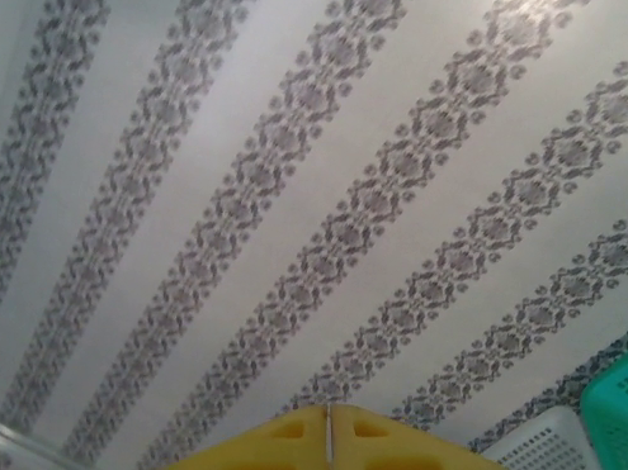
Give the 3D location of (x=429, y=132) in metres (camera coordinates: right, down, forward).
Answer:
(0.129, -0.114, 0.556)

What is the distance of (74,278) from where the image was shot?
75.5 centimetres

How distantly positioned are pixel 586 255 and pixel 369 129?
0.30 meters

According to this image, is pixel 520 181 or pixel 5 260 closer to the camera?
pixel 520 181

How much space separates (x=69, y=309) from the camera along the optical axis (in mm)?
788

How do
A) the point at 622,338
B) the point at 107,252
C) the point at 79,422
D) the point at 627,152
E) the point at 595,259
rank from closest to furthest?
the point at 627,152 < the point at 595,259 < the point at 622,338 < the point at 107,252 < the point at 79,422

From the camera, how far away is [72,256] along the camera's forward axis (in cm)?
73.5

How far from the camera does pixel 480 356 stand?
693 millimetres

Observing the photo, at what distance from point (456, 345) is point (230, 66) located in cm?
46.9

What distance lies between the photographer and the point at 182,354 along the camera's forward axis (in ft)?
2.60

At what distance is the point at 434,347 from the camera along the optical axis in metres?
0.70

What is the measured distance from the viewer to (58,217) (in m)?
0.71

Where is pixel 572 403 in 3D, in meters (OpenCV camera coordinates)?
(0.369, 0.241, 0.697)

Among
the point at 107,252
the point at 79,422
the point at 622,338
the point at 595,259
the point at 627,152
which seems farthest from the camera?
the point at 79,422

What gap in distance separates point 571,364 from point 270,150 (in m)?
0.50

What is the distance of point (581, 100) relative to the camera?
50.9 cm

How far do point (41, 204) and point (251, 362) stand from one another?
38.2 cm

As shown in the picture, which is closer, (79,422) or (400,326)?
(400,326)

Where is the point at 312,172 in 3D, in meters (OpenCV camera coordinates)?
(-0.001, -0.075, 0.606)

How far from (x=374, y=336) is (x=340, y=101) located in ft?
1.10

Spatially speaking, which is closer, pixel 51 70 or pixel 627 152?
pixel 627 152

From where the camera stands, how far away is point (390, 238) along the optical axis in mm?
630

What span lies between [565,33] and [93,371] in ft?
2.75
